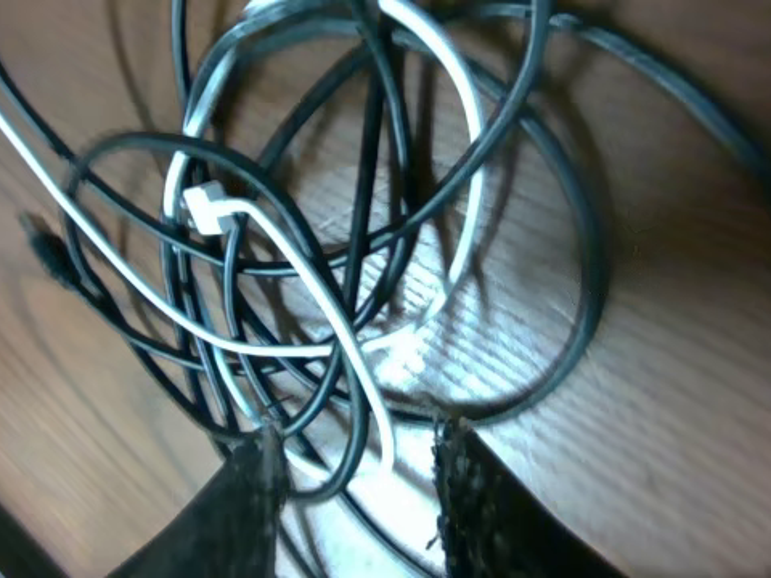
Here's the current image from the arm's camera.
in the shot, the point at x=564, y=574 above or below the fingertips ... below
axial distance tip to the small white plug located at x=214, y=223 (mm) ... 68
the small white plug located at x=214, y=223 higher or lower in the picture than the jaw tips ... higher
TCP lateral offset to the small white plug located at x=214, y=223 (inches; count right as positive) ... -1.5
